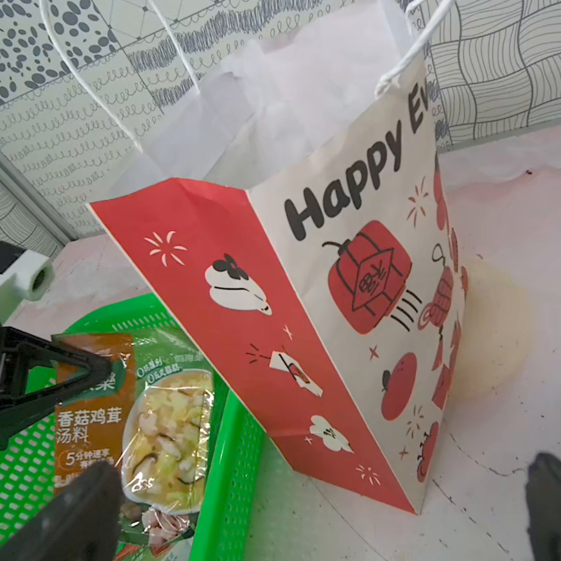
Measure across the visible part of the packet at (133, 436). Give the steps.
Real span ≈ 16.5 cm
Edge pixels: (133, 542), (134, 330)
Span in pixels = sqrt((134 - 133)^2 + (542 - 330)^2) = 212 px
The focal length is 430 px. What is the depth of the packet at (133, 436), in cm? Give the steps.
Distance from the camera = focal length * real span / span in pixels = 430 * 16.5 / 212 = 33.5 cm
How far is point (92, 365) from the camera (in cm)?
33.8
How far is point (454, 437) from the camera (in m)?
0.329
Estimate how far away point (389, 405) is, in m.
0.247
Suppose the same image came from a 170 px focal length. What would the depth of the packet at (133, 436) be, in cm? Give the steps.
Distance from the camera = focal length * real span / span in pixels = 170 * 16.5 / 212 = 13.2 cm
